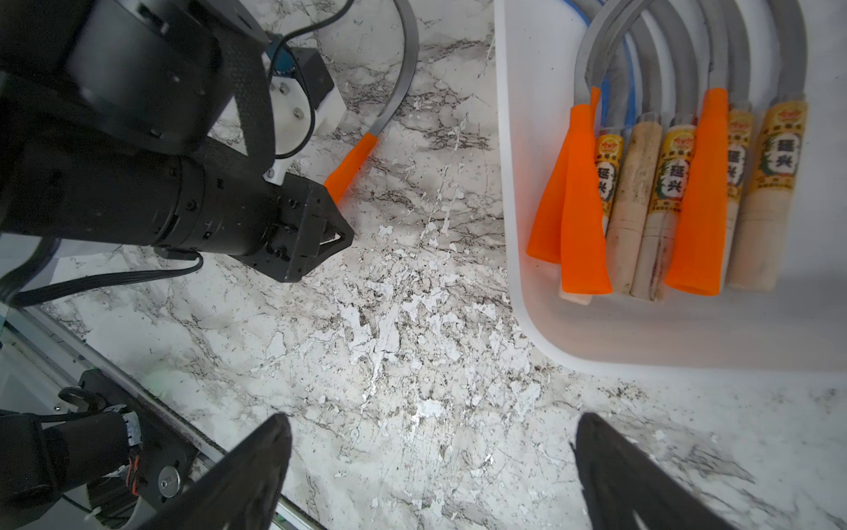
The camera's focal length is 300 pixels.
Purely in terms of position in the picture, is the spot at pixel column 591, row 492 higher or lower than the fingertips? Lower.
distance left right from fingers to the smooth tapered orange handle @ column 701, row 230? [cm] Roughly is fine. Right by 19cm.
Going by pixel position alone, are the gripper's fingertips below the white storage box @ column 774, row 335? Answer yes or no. Yes.
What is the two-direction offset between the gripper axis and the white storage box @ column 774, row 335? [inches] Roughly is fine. Right by 10in and down by 2in.
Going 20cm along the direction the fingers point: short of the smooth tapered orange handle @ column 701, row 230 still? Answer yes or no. No.
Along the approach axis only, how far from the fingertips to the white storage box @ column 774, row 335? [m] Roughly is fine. 0.10m.
